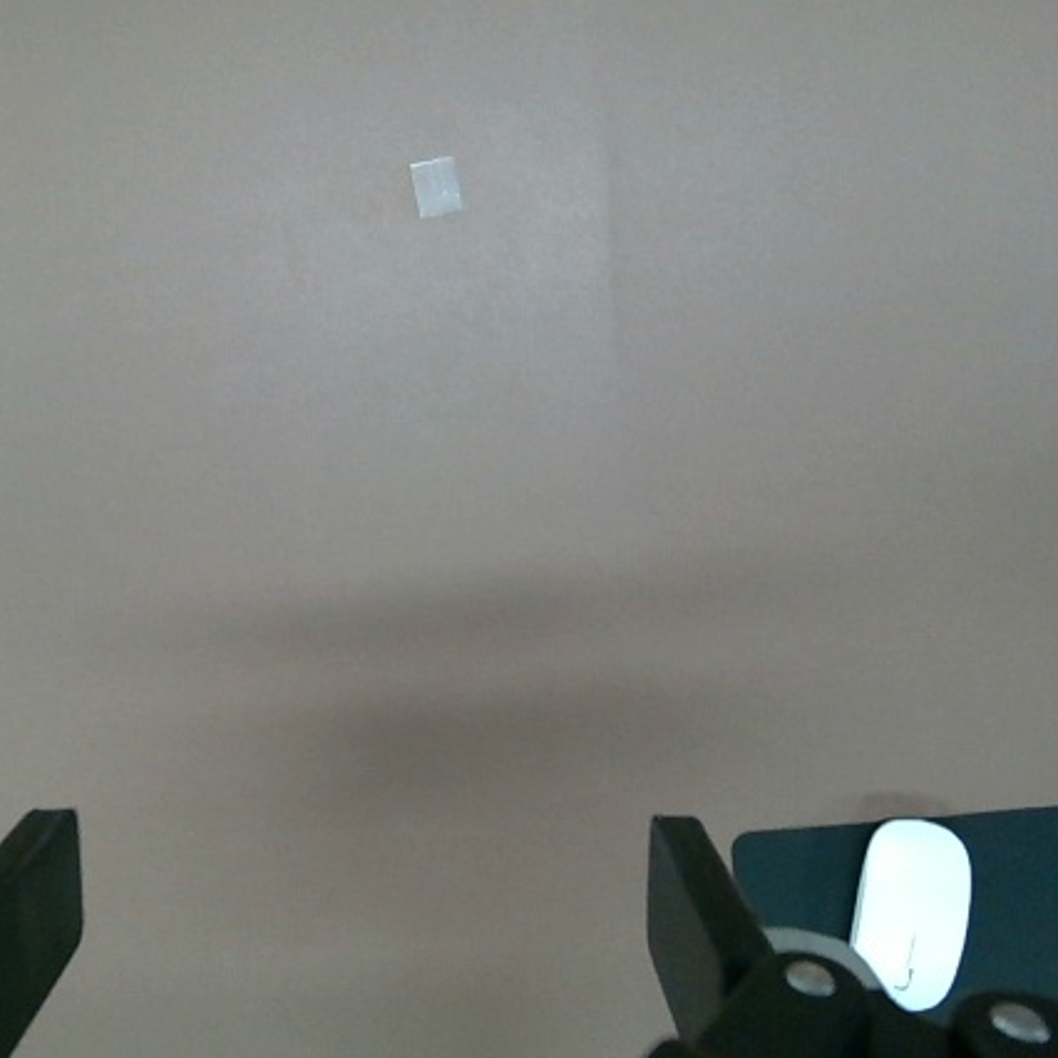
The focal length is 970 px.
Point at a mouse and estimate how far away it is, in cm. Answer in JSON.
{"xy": [912, 947], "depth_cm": 53.2}
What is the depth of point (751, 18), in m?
0.507
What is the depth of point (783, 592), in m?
0.533
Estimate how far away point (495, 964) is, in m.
0.564
